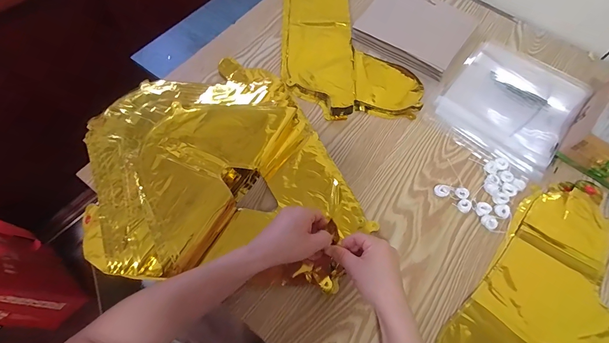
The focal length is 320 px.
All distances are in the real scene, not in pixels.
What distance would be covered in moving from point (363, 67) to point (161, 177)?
0.41 meters

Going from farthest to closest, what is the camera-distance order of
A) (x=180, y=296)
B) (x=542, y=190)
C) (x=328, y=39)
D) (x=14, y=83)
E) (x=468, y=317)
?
(x=14, y=83) → (x=328, y=39) → (x=542, y=190) → (x=468, y=317) → (x=180, y=296)

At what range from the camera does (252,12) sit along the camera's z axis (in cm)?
65.5

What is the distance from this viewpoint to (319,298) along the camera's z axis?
0.42 metres

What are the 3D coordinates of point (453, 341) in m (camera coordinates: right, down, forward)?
(0.194, 0.221, 0.411)

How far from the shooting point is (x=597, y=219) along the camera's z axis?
49.1cm

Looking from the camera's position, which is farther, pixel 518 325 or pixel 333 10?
pixel 333 10

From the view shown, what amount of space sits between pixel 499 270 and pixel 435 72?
362mm

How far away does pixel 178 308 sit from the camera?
356 mm

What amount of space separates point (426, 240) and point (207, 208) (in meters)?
0.32

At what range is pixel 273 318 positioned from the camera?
40.9cm

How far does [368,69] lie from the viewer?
0.60 meters

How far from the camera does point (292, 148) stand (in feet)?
1.70

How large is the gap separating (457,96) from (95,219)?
24.99 inches

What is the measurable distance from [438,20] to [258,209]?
1.688 ft

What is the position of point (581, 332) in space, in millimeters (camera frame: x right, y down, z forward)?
(374, 217, 426)

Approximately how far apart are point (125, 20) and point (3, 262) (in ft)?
2.61

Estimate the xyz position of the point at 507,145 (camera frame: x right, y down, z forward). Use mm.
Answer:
(353, -45, 549)

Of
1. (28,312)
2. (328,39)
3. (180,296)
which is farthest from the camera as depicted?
(28,312)

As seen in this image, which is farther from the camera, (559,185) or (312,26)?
(312,26)

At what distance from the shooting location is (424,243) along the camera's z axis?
464mm

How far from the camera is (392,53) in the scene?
0.63 metres

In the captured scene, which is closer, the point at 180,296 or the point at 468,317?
the point at 180,296
